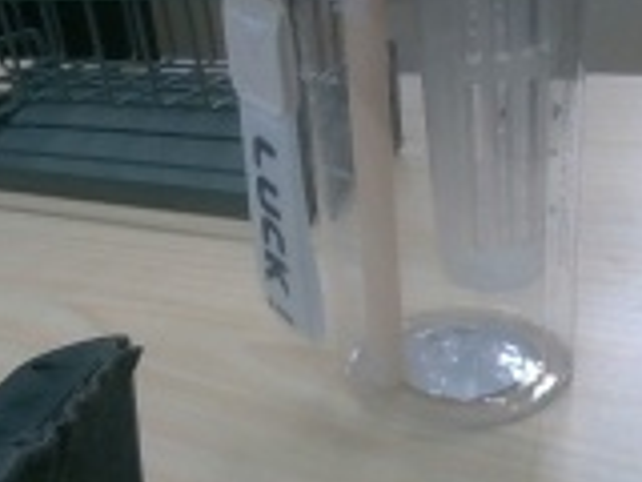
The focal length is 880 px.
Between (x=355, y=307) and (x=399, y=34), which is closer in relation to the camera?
(x=399, y=34)

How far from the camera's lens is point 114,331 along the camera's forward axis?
31.6cm

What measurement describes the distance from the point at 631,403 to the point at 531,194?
7.5 centimetres

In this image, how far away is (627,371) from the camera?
0.255m

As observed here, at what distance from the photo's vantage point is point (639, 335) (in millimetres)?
272

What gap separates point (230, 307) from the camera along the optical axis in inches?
12.72

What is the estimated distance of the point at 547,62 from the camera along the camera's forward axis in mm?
202

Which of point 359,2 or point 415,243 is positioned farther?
point 415,243

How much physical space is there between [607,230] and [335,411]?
0.494ft

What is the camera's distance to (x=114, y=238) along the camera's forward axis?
39.5cm

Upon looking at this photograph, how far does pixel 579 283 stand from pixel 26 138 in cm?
30.9

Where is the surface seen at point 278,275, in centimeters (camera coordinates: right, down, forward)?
(-1.1, 1.0, 23.9)

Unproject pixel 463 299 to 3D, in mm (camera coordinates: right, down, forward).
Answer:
(37, 15, 223)

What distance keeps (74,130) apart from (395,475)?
30.8 cm

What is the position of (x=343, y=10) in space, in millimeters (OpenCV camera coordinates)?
(5, -50, 199)

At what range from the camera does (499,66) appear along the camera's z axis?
0.651 feet

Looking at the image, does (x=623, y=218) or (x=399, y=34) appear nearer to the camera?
(x=399, y=34)

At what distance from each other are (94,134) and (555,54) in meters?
0.311

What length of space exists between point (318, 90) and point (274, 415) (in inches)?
3.98

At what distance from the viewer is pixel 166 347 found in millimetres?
303

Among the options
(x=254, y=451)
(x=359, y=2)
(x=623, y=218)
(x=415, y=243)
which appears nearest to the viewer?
(x=359, y=2)

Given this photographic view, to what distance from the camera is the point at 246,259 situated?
359 mm

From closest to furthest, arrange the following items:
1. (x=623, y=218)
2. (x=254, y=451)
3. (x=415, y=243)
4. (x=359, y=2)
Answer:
(x=359, y=2), (x=415, y=243), (x=254, y=451), (x=623, y=218)
